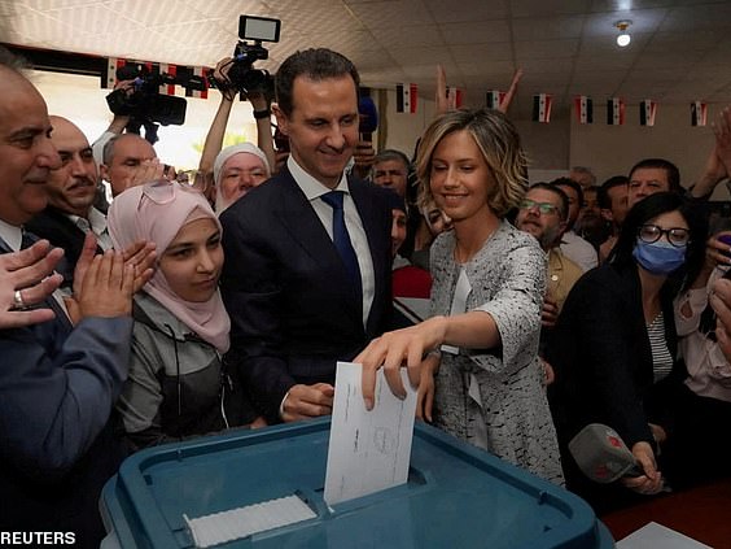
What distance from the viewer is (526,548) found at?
25.1 inches

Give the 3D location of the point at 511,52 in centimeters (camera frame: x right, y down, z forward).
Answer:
(163, -248, 660)

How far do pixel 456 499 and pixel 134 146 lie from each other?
7.91ft

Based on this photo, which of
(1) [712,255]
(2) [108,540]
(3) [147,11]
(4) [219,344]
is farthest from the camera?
(3) [147,11]

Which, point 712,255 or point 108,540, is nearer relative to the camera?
point 108,540

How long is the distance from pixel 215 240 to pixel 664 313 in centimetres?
155

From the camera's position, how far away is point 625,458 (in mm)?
1111

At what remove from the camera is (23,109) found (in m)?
1.05

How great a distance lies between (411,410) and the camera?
80cm

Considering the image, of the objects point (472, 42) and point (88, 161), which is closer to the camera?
point (88, 161)

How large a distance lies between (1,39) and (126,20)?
1.64 m

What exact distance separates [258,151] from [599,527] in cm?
245

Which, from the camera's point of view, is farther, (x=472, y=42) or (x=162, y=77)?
(x=472, y=42)

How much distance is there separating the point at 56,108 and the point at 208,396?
760 centimetres

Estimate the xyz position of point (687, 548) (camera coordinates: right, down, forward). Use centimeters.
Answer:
(57, 48, 104)

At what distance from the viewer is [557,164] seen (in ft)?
37.1

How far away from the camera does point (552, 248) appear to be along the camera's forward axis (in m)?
2.90

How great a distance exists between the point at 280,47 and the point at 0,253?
5.97m

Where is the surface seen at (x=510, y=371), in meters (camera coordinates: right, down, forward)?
(0.33, 0.22, 1.33)

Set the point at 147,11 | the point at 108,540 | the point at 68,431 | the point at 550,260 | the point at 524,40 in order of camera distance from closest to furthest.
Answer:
1. the point at 108,540
2. the point at 68,431
3. the point at 550,260
4. the point at 147,11
5. the point at 524,40

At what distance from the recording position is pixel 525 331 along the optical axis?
1.10m

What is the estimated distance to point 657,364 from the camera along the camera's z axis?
1954 mm

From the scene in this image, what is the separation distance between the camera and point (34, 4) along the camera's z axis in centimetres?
501
